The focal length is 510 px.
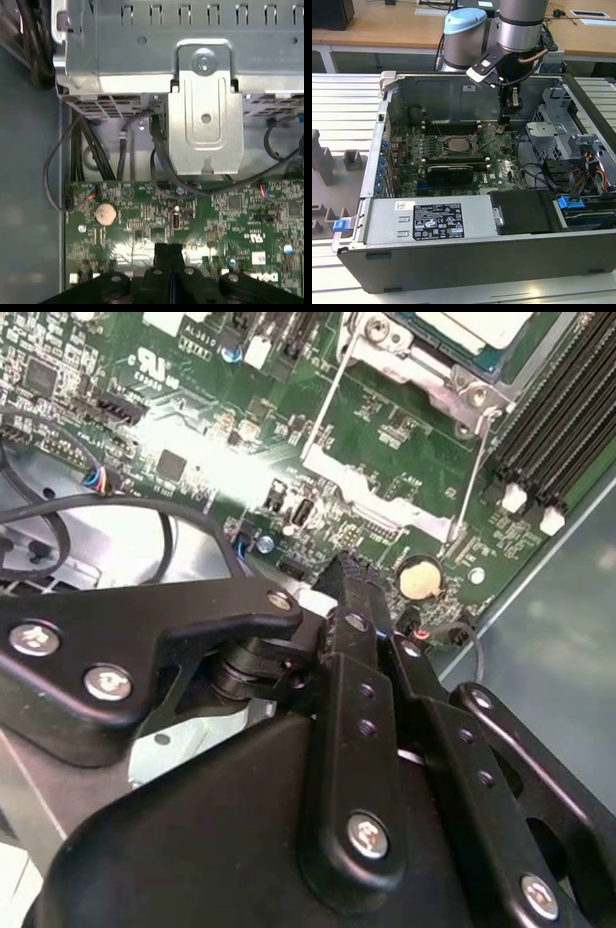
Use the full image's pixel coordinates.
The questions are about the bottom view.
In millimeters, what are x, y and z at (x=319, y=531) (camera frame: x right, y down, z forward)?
(5, -40, 232)

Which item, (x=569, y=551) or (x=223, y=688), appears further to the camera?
(x=569, y=551)

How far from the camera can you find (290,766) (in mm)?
76

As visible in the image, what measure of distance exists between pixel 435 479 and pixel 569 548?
6.5 centimetres

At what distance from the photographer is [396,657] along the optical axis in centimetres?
12.3

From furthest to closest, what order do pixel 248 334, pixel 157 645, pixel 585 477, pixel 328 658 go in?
pixel 585 477 > pixel 248 334 > pixel 328 658 > pixel 157 645

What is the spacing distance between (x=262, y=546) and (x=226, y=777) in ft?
0.581

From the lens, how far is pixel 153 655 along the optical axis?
7.9 cm

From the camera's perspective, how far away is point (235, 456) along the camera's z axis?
21.5 centimetres

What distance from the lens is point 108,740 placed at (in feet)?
0.219

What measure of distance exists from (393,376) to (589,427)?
0.277 ft

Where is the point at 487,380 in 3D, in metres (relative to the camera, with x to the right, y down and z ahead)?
(0.068, -0.091, 0.190)

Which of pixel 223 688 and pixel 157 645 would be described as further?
pixel 223 688

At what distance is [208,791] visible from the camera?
0.065 m

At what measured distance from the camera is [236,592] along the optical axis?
4.33 inches

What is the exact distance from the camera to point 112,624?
80 millimetres
